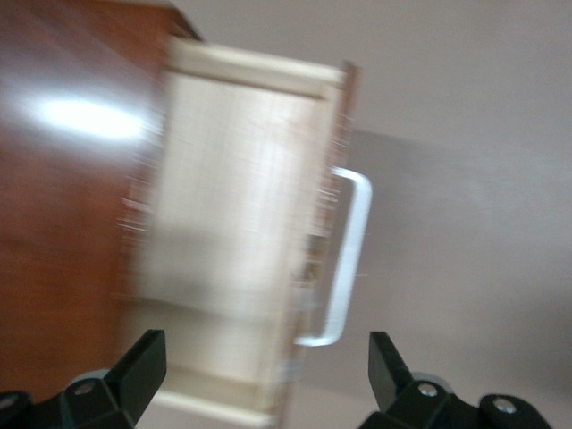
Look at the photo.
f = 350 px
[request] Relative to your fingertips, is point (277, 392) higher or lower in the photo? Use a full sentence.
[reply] Point (277, 392) is lower in the photo.
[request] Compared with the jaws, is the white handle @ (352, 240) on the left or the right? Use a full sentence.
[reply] Horizontally, the white handle @ (352, 240) is offset from the gripper to the right.
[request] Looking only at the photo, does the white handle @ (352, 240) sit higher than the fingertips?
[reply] Yes.
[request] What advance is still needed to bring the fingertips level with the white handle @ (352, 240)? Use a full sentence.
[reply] Moving straight along its axis, the tool tip reaches the level of the white handle @ (352, 240) after 302 mm.
